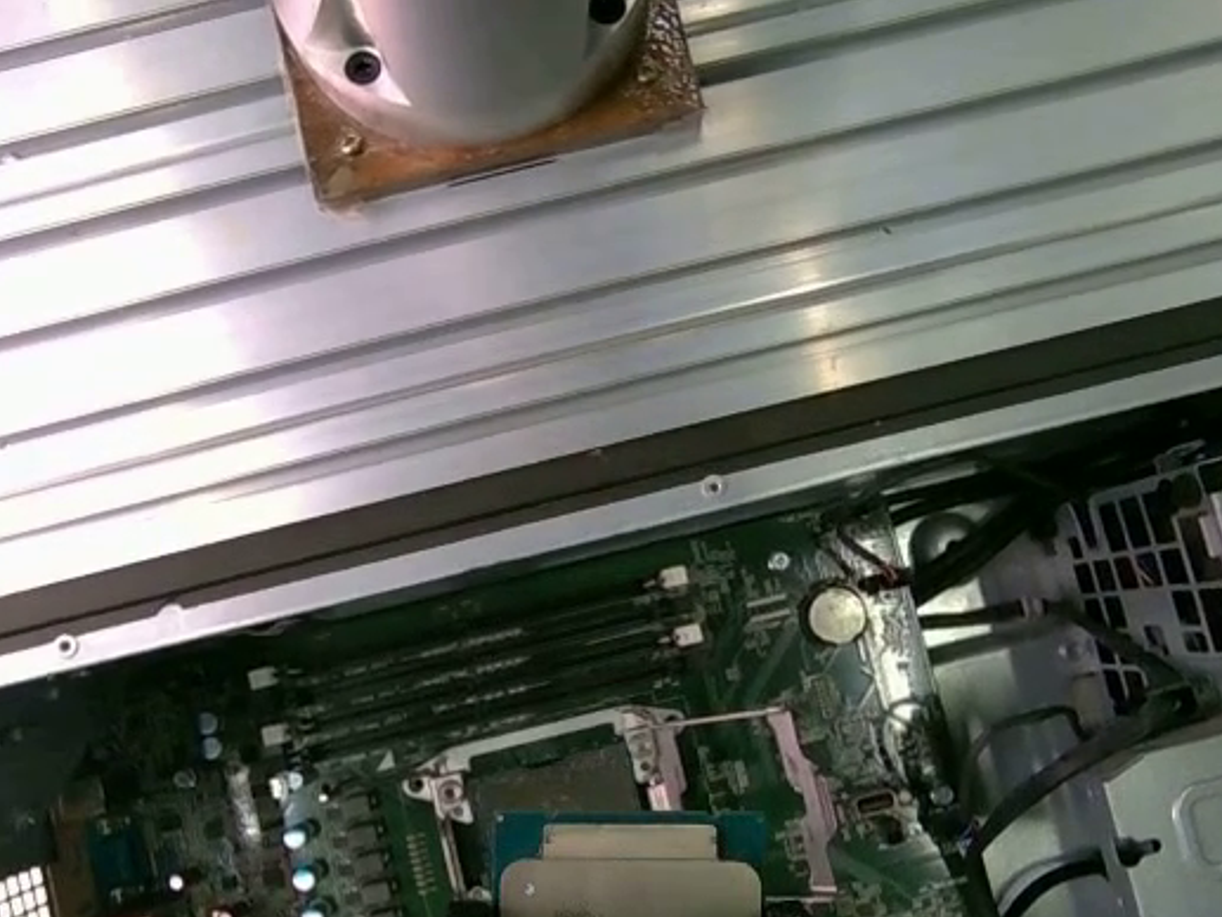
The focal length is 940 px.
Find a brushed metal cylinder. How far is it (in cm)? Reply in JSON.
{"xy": [431, 69], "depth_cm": 32.2}
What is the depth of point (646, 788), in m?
0.329
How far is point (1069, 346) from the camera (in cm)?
19.3
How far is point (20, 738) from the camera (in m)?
0.258
